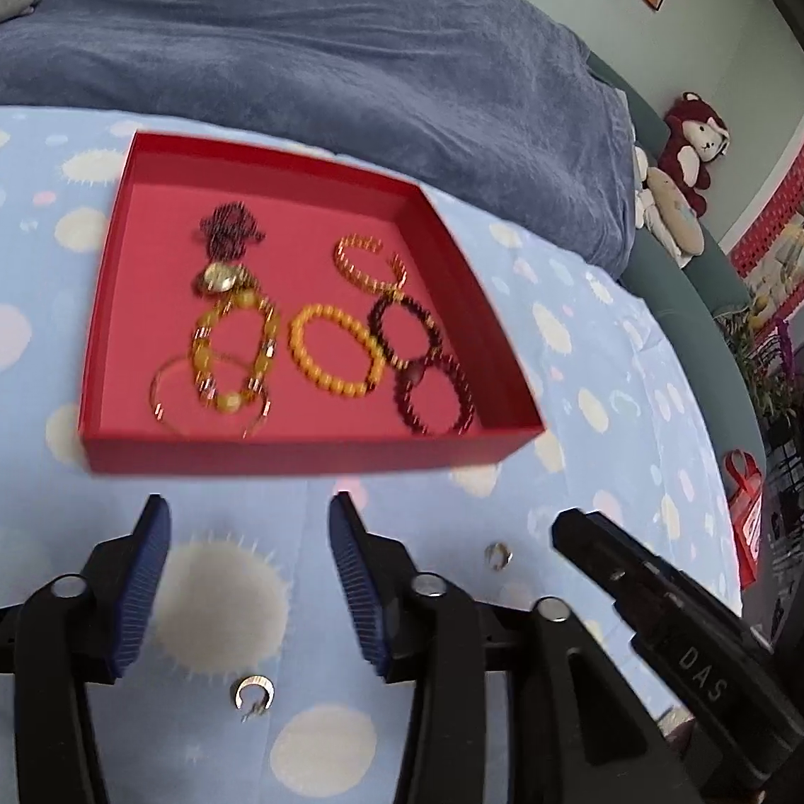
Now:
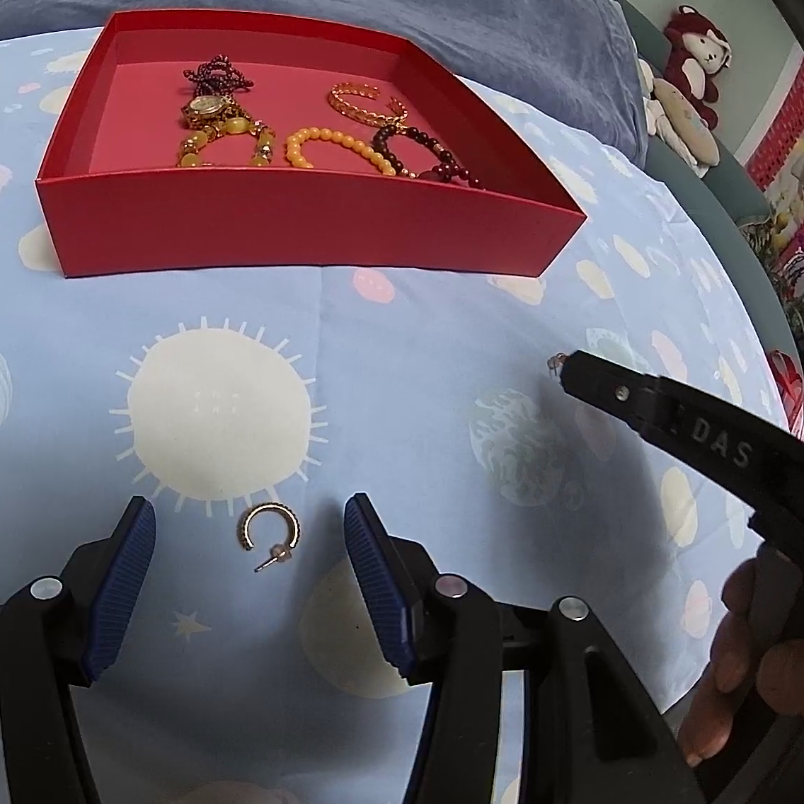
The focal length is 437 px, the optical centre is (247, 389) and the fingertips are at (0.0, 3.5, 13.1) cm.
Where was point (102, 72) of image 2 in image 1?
[126, 228]
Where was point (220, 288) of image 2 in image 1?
[225, 503]
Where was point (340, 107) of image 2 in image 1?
[344, 268]
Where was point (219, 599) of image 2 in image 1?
[216, 737]
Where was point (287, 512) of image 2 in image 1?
[266, 682]
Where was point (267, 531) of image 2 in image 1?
[251, 694]
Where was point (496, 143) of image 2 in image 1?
[482, 328]
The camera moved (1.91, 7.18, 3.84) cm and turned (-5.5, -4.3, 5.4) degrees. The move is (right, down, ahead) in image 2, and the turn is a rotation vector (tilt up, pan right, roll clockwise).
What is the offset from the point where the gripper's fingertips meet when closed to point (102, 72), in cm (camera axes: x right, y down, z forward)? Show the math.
In image 1: (126, 228)
Lens distortion: too large to triangulate
Depth ≈ 20.6 cm
Right of the camera ≈ -9.0 cm
Down from the camera ≈ -19.5 cm
From the fingertips = (right, down, depth) - fingertips = (-9.0, -19.5, 20.6) - (0.0, 3.5, 13.1) = (-9.0, -23.0, 7.5) cm
Between the fingers? no
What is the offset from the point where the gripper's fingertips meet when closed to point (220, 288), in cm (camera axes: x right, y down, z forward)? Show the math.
In image 1: (225, 503)
Lens distortion: small
Corrected for the turn = (225, 503) rotated by (5.5, 4.3, -5.4) degrees = (267, 459)
Shift in y = 459 - 288 = 171 px
Pixels from centre = 459 - 389 = 70 px
Depth = (focal length · move down - pixels from centre · move ahead) / shift = (437 · 7.18 - 70 · 3.84) / 171 = (3137.66 - 268.8) / 171 = 2868.86 / 171 = 16.8 cm
Right of the camera = (x - centre x) · depth / focal length = (220 - 247) · 16.8 / 437 = -1.0 cm
Down from the camera = (y - centre y) · depth / focal length = (288 - 389) · 16.8 / 437 = -3.9 cm
From the fingertips = (right, down, depth) - fingertips = (-1.0, -3.9, 16.8) - (0.0, 3.5, 13.1) = (-1.0, -7.4, 3.7) cm
Between the fingers? no
